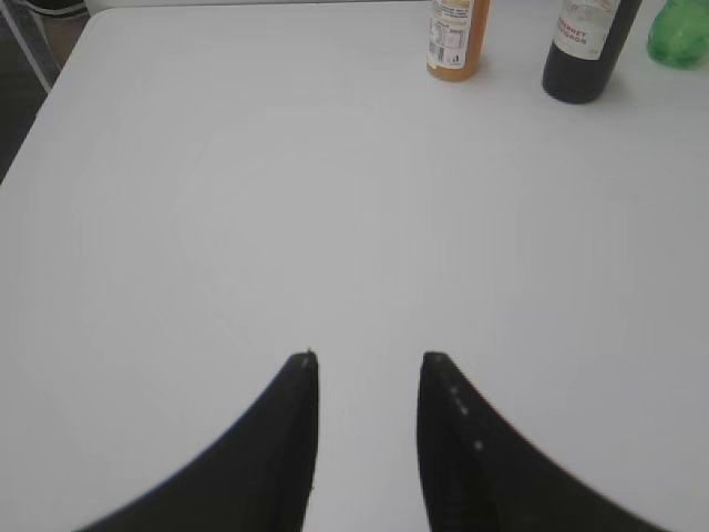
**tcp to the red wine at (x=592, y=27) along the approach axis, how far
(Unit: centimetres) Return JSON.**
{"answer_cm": 38.6}

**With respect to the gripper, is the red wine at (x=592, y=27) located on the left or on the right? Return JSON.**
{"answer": "right"}

